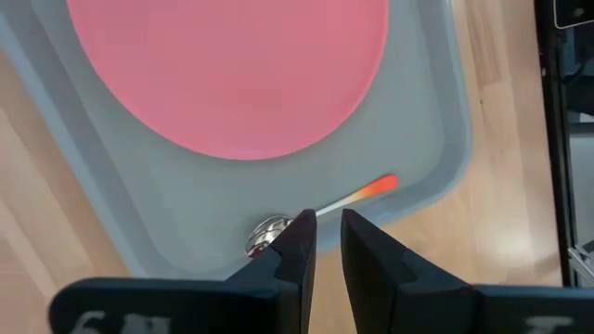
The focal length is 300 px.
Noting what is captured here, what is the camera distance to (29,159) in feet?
0.77

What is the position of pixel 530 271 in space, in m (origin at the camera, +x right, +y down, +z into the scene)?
(0.318, 0.139, 0.409)

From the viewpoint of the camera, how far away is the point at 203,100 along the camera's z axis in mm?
249

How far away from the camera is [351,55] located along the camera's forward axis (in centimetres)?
27.3

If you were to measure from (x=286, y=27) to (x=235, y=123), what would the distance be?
9.4 cm

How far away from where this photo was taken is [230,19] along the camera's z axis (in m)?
0.25

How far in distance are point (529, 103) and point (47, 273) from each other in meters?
0.53

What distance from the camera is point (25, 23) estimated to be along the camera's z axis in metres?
0.21

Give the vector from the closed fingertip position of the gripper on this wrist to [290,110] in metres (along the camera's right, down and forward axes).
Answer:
(-0.019, -0.072, 0.160)

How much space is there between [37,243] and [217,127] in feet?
0.58

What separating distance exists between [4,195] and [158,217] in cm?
11.4

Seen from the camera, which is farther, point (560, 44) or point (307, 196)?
point (560, 44)

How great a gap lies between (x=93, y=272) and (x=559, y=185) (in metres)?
0.55

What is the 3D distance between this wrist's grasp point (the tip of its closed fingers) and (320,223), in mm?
202

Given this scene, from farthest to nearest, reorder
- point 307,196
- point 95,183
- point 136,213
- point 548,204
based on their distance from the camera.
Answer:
1. point 548,204
2. point 307,196
3. point 136,213
4. point 95,183

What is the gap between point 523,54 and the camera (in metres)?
0.34

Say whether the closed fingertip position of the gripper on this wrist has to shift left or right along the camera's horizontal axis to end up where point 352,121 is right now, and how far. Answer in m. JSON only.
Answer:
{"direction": "right", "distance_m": 0.042}

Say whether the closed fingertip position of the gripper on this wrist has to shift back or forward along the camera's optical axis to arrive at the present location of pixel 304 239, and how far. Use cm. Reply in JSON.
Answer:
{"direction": "back", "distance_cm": 3.1}

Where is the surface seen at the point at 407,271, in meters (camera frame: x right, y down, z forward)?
(0.023, 0.021, 0.062)

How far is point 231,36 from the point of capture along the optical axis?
0.25 m

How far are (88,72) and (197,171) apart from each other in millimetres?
113

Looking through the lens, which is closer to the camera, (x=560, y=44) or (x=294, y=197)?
(x=294, y=197)

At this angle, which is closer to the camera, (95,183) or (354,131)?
(95,183)

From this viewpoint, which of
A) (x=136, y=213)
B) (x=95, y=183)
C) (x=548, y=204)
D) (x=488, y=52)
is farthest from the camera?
(x=548, y=204)

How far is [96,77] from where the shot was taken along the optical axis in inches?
9.25

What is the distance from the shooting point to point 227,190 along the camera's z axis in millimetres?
278

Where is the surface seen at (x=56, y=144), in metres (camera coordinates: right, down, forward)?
(-0.194, -0.021, 0.237)
